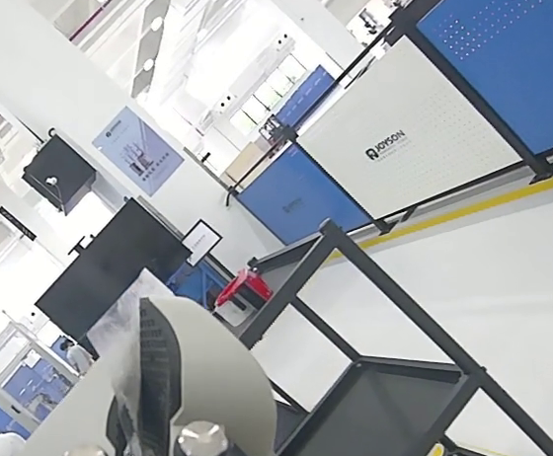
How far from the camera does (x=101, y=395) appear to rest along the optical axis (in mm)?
92

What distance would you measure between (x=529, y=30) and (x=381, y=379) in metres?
1.941

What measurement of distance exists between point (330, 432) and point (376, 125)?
98.82 inches

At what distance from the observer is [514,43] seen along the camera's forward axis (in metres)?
2.422

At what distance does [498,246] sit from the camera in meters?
2.531

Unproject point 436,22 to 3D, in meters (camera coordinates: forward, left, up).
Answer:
(2.578, -0.749, 0.959)

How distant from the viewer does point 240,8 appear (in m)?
5.904

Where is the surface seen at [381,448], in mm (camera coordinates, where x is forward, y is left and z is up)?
(840, -189, -392)

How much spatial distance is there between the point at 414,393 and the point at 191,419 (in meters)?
0.903

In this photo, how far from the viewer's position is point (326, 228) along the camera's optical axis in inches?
31.32

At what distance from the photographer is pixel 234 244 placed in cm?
410.2

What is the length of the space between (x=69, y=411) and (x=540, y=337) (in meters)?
2.037

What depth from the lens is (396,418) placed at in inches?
34.90

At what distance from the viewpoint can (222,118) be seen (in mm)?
5711

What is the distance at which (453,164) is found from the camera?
307.3cm

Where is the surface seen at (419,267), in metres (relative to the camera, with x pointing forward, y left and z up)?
(2.961, -0.818, -0.258)
